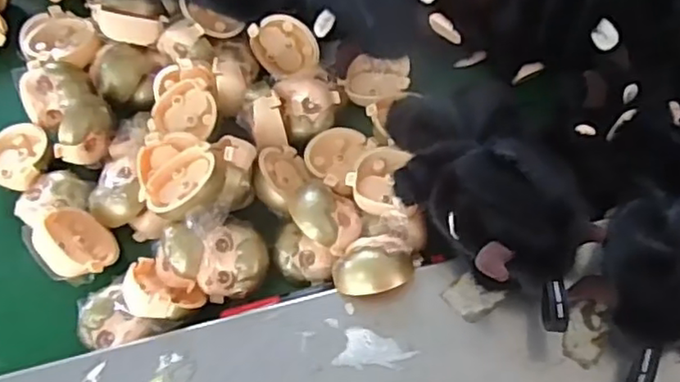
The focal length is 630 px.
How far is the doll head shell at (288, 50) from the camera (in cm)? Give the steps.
Opposite edges: (250, 46), (319, 46)
Real span ≈ 5.1 cm
Apparent span = 319 - 250 = 69 px
Distance = focal length * real span / apparent span = 630 * 5.1 / 69 = 46.6 cm
